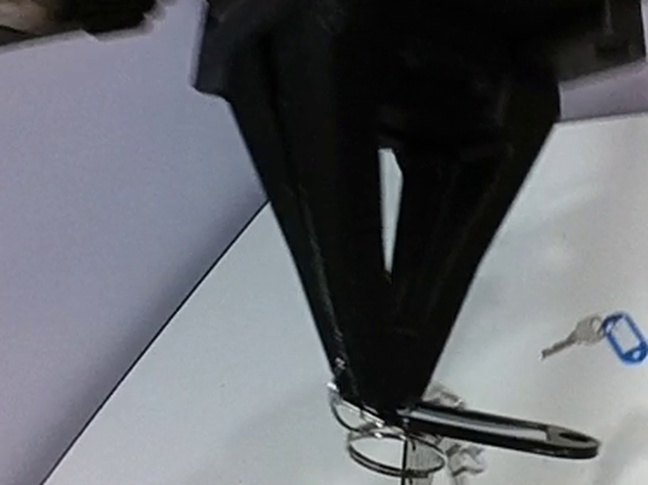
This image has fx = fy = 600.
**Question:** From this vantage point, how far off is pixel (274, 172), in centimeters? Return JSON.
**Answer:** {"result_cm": 11.9}

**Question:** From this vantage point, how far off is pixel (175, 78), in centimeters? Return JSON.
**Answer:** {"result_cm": 77.1}

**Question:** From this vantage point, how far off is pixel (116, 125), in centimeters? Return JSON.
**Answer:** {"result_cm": 70.7}

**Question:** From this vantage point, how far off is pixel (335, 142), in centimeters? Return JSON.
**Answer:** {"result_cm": 10.2}

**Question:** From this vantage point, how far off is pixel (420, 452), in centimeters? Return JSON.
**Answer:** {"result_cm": 13.0}

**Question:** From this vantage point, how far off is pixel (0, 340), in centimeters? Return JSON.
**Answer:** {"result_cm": 59.9}

